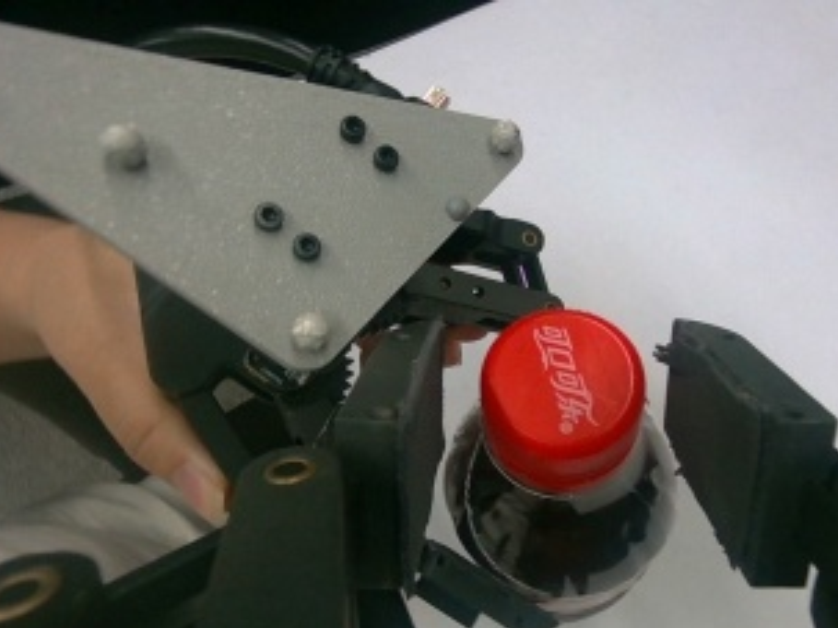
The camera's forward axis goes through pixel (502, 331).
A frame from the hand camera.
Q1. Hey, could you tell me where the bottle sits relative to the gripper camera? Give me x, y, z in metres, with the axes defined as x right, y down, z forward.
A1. [0.011, 0.024, 0.111]

